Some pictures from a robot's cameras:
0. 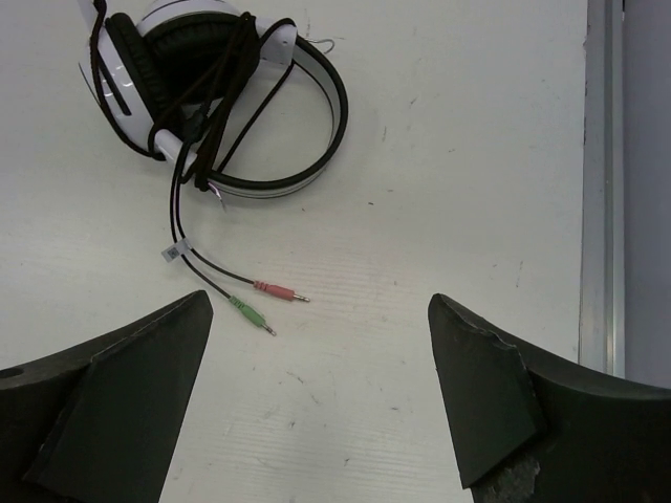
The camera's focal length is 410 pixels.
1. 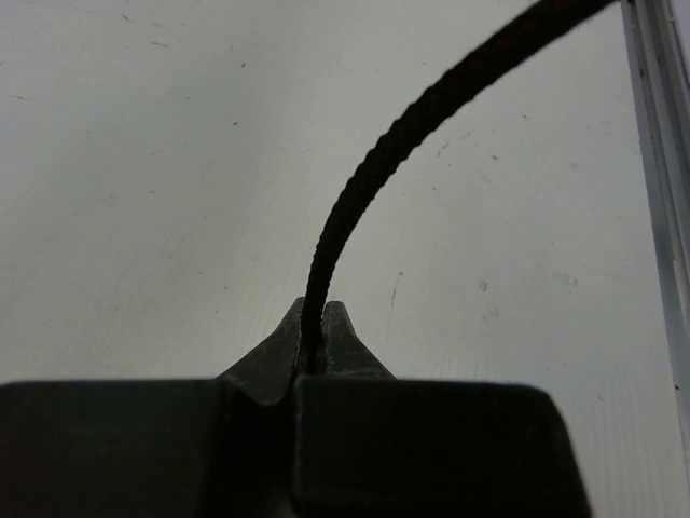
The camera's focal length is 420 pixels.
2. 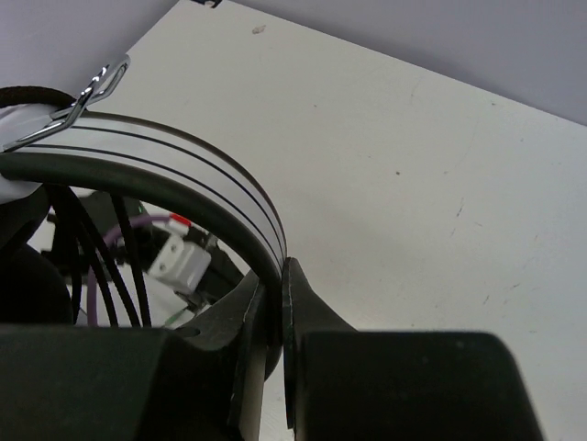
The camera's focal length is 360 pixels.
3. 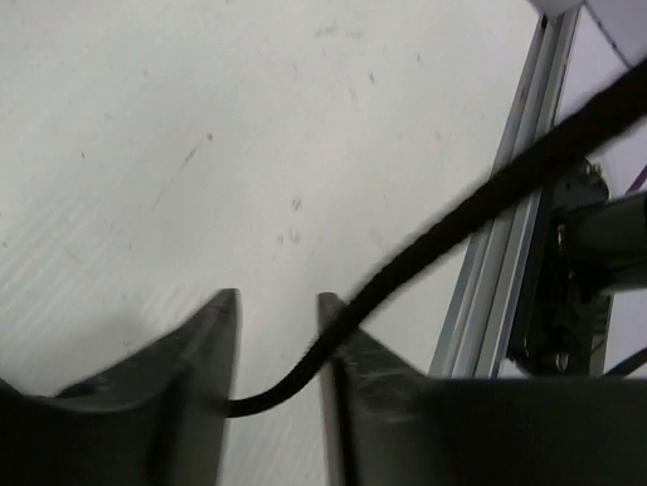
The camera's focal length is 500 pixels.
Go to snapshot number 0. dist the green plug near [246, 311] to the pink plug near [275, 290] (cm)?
2.9 centimetres
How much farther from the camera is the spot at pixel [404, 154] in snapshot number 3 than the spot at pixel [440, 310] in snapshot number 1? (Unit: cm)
4.5 centimetres
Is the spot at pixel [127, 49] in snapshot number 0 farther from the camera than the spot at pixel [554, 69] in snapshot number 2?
no
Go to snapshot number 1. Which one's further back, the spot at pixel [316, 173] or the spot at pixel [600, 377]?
the spot at pixel [316, 173]
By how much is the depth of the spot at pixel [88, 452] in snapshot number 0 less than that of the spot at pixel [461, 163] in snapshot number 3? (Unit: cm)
23.4 centimetres
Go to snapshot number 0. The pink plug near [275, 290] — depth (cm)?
34.5 centimetres
